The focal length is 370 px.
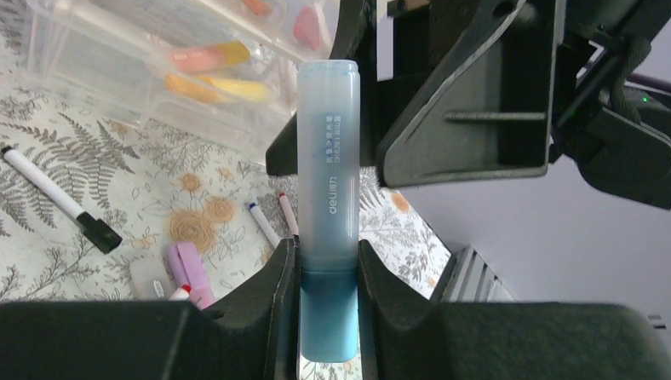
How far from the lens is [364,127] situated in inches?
7.91

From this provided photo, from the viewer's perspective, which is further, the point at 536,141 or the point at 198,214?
the point at 198,214

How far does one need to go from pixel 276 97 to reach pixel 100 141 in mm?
170

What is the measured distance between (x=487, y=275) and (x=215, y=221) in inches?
19.98

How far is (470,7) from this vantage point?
158 mm

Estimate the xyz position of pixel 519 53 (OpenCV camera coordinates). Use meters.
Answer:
(0.074, -0.055, 0.147)

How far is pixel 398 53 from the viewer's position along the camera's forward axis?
0.211 meters

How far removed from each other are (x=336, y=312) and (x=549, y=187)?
0.580 metres

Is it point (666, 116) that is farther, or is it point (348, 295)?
point (666, 116)

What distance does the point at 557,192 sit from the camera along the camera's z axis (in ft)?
1.941

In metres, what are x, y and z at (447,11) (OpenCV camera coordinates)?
(0.053, -0.084, 0.174)

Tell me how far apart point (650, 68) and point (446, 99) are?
0.536 metres

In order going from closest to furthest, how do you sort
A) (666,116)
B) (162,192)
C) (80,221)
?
(666,116) < (80,221) < (162,192)

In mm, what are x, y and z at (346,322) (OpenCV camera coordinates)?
(4, 49, 135)

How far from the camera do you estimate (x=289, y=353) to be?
0.312ft

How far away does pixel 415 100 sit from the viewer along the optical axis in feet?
0.408

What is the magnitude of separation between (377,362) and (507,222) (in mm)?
638

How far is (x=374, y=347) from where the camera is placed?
3.18 inches

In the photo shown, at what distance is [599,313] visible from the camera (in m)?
0.033

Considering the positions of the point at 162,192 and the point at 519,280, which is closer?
the point at 162,192

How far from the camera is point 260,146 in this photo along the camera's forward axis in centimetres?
42.8

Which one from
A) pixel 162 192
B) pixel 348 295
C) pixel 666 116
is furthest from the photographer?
pixel 162 192

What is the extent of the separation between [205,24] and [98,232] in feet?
0.678
